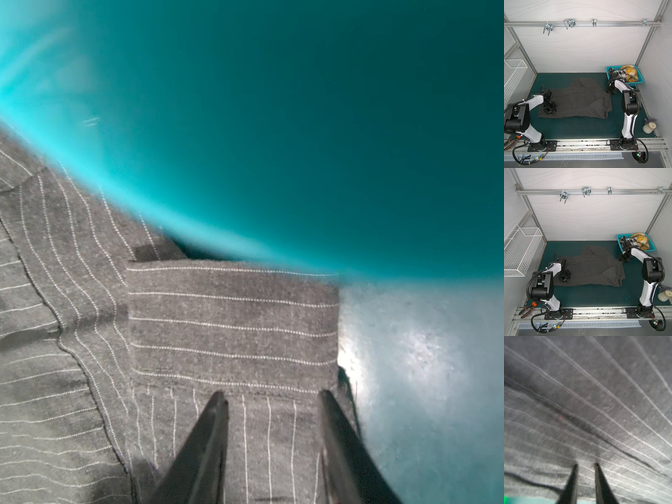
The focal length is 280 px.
How far apart are the jaw tips and the cuff near (233, 322) (centimetres)?
Answer:
3.8
